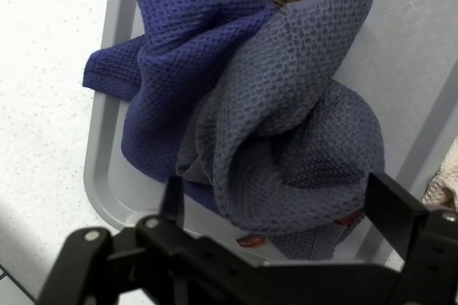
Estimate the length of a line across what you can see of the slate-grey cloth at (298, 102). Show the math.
Real span ≈ 12.0 cm
Opposite edges: (233, 56), (384, 164)
Span in pixels = √((384 - 233)² + (164 - 56)²) = 186 px
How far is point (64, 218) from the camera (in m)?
0.395
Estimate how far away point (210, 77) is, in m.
0.242
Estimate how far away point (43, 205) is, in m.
0.395
